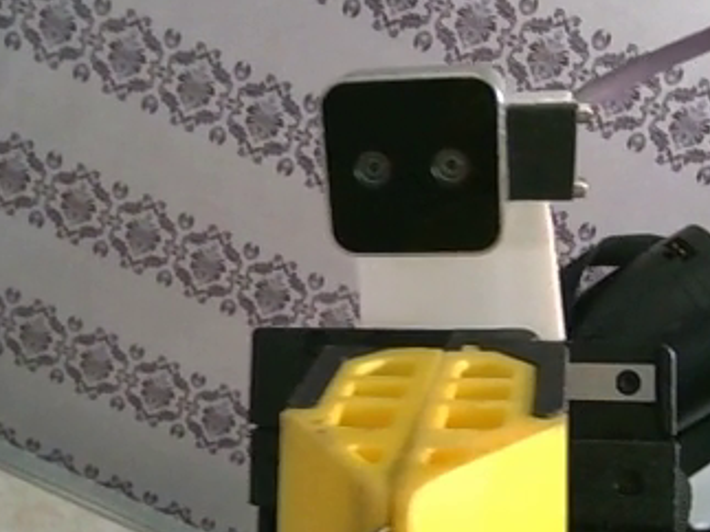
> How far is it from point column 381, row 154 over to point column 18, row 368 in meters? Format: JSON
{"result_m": 0.680}
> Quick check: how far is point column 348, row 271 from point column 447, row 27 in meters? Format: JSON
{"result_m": 0.210}
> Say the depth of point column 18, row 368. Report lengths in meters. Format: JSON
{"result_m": 0.795}
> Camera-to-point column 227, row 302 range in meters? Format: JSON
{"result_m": 0.745}
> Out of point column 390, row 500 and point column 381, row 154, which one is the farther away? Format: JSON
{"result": "point column 381, row 154"}
